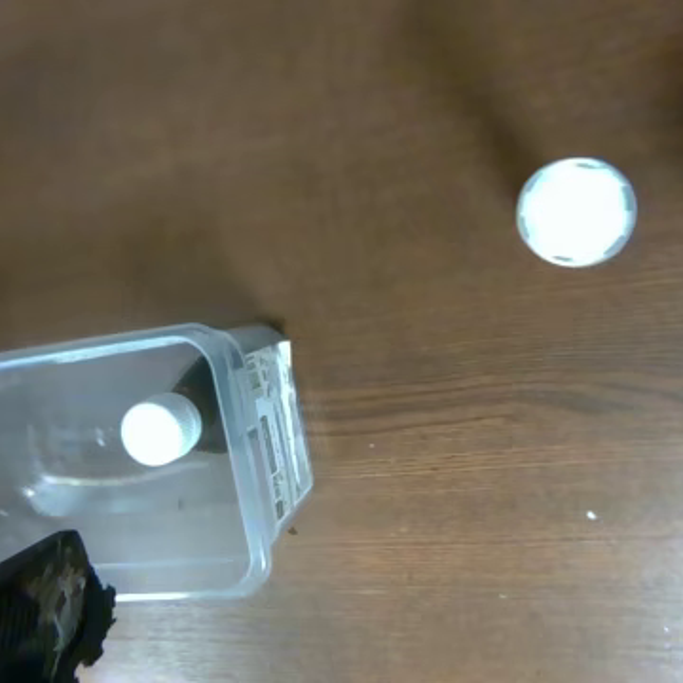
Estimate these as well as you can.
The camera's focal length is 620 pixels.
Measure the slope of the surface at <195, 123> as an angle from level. 0°.
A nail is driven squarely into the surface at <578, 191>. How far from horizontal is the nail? 85°.
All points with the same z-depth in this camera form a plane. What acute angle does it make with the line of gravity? 70°.
